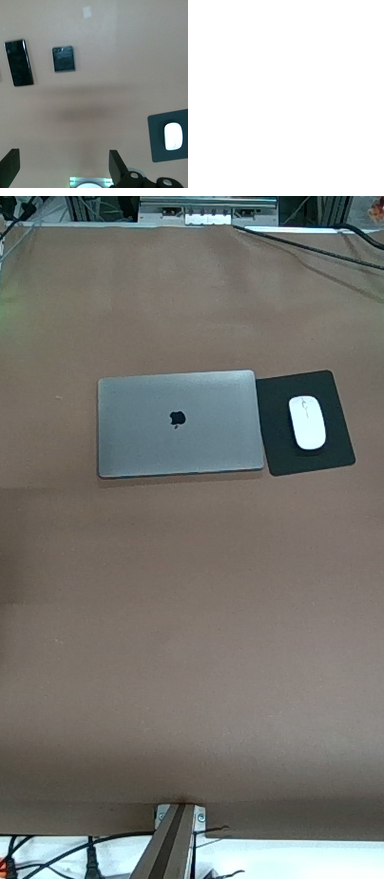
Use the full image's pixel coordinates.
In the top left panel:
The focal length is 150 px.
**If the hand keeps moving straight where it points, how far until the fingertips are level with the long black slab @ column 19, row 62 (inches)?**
14.7

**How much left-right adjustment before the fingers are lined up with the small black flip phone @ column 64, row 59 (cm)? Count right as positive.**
-2.5

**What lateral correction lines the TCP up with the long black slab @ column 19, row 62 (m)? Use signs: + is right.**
-0.182

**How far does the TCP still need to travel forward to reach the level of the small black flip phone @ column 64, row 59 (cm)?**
35.9

